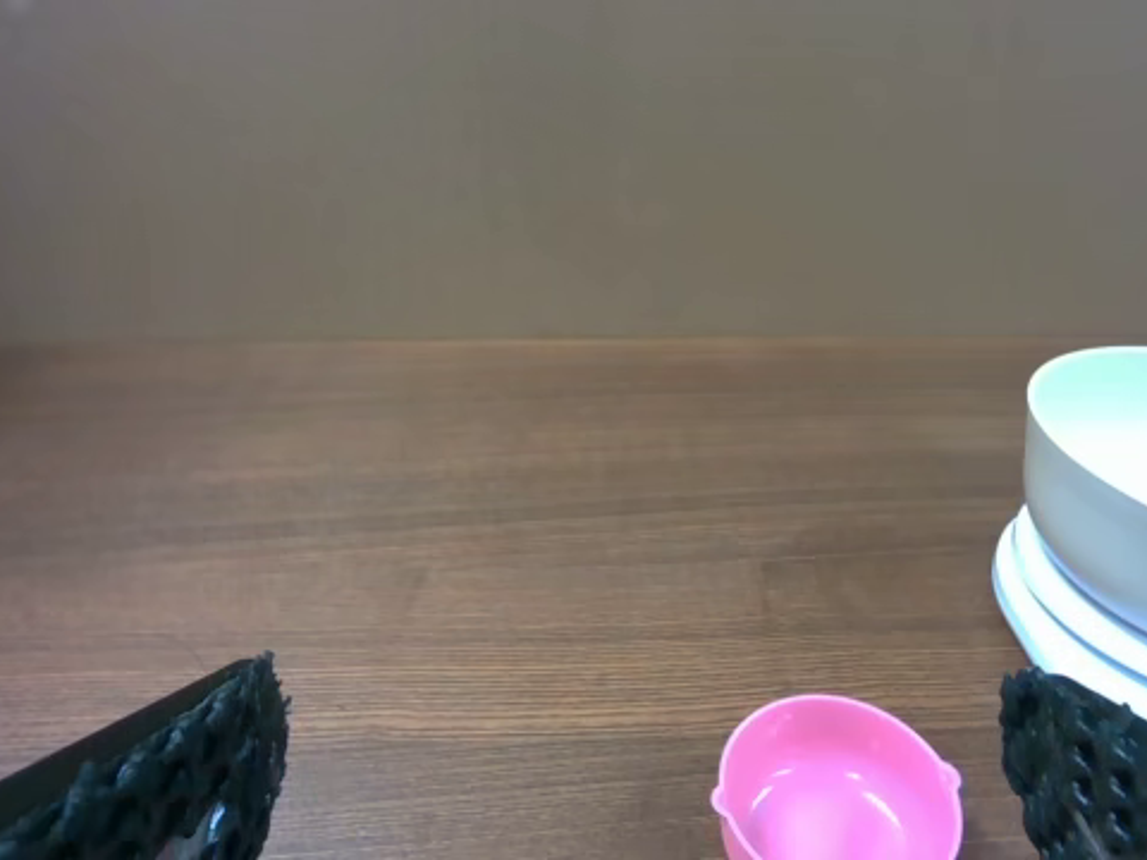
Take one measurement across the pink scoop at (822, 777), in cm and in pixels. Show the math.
Actual span: about 8.0 cm
Edges: (720, 777), (959, 777)
Span in the image = 959 - 720 = 239 px
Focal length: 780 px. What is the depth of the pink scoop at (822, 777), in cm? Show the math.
Distance from the camera = focal length * actual span / span in the image = 780 * 8.0 / 239 = 26.1 cm
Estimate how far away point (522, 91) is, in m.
0.524
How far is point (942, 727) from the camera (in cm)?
29.8
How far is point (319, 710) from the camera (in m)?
0.299
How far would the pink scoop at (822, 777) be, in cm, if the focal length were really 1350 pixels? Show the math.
Distance from the camera = focal length * actual span / span in the image = 1350 * 8.0 / 239 = 45.2 cm
